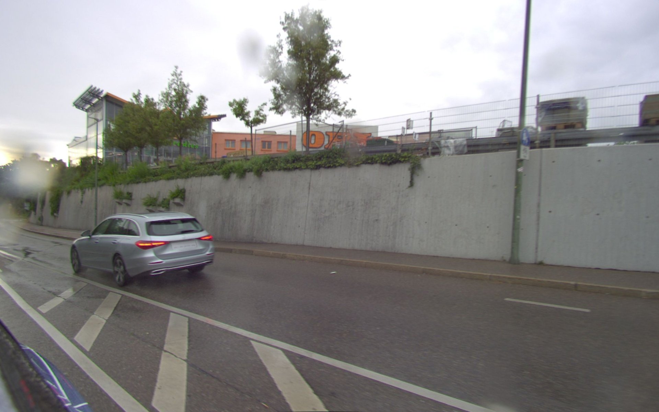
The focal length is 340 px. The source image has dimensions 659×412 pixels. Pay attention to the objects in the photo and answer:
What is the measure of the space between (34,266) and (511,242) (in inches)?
496

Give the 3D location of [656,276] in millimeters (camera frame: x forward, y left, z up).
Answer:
(6258, -6074, -1266)

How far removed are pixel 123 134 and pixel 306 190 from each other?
22034 mm

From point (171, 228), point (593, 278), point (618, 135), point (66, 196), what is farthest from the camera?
point (66, 196)

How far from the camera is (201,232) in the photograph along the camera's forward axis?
6166 mm

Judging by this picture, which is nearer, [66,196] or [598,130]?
[598,130]

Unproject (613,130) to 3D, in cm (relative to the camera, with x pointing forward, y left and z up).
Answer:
(740, -625, 156)

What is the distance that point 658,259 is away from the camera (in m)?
6.33

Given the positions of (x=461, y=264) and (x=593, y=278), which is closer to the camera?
(x=593, y=278)

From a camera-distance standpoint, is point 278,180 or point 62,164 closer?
point 278,180

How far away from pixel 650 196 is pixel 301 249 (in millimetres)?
8035

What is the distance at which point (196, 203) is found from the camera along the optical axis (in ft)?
52.7

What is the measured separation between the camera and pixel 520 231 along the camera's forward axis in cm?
750

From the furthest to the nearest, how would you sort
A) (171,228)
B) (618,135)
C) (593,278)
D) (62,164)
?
(62,164) > (618,135) > (593,278) > (171,228)

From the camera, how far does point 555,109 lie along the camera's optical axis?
26.9ft

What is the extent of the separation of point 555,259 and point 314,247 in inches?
256

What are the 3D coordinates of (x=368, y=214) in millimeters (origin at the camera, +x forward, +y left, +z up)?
(10142, -1297, -287)

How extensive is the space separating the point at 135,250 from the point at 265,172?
718 cm

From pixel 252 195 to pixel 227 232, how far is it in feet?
23.6

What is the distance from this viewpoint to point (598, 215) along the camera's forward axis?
271 inches

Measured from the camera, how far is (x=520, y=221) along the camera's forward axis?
7.46 meters

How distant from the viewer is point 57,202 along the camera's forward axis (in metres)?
36.8

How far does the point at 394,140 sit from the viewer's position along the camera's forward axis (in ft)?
38.2
